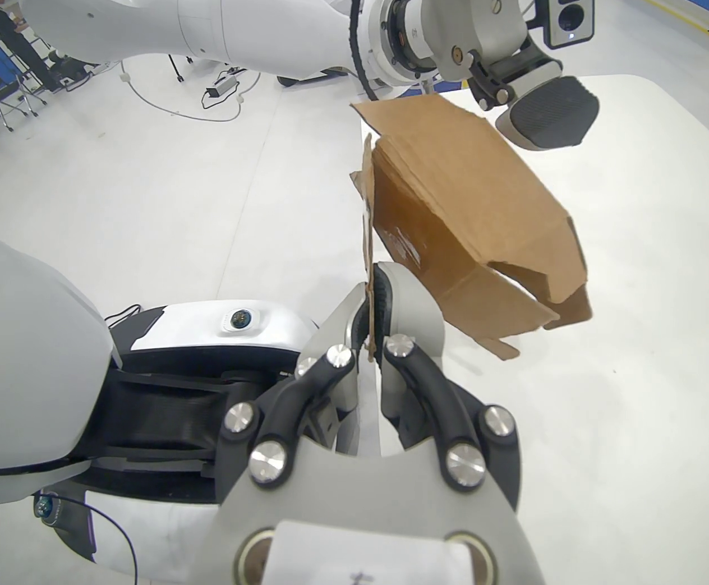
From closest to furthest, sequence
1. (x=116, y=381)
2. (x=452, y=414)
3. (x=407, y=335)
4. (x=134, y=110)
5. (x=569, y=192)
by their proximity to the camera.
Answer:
1. (x=452, y=414)
2. (x=407, y=335)
3. (x=569, y=192)
4. (x=116, y=381)
5. (x=134, y=110)

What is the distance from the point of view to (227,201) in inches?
61.64

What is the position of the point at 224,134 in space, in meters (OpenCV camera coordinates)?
(-0.974, -1.187, 1.944)

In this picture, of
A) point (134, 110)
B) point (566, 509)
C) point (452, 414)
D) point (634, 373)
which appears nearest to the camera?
point (452, 414)

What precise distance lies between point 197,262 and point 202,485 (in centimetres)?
111.7

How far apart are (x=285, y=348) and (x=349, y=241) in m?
0.78

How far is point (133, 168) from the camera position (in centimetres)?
190.3

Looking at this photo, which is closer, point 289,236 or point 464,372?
point 464,372

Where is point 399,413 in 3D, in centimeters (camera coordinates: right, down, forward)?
(1.6, 4.0, 9.0)

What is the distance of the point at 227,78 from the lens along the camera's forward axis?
2.38 meters

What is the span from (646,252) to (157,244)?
189.9 centimetres

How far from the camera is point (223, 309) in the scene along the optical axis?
0.67 meters

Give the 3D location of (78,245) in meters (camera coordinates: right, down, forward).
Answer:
(-1.745, -0.294, 1.601)

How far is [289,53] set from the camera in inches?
9.69

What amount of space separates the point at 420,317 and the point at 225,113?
270.9 centimetres

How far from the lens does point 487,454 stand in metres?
0.06

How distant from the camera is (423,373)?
0.08m

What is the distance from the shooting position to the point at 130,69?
298.5 cm

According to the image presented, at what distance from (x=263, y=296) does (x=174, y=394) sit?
2.114 feet

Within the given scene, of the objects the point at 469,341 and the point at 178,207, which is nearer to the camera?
the point at 469,341

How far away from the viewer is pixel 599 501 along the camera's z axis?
0.20 meters

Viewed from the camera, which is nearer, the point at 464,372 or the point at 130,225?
the point at 464,372

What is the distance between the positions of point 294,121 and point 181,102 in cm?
134.0
